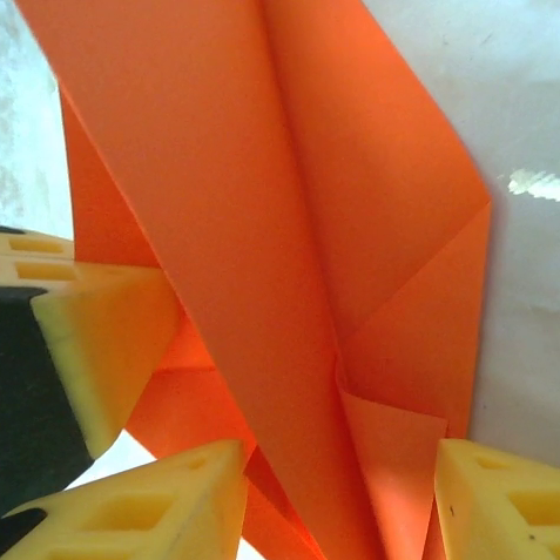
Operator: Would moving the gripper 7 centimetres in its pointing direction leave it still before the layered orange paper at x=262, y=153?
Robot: No.
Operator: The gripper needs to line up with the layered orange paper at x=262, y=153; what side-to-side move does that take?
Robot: Left by 1.8 centimetres.
